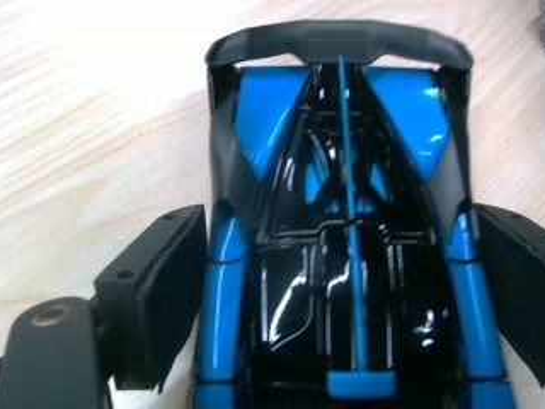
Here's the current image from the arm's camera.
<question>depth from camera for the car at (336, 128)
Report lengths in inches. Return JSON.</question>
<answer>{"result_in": 3.4}</answer>
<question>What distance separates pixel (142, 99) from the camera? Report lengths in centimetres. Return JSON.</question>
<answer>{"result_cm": 13.3}</answer>
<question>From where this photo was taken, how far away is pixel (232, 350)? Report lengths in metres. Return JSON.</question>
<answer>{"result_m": 0.073}</answer>
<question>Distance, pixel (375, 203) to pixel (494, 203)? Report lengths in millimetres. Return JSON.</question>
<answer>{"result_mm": 55}</answer>
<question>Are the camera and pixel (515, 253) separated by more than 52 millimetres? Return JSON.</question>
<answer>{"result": true}</answer>
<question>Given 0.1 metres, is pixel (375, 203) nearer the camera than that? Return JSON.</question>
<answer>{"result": true}</answer>
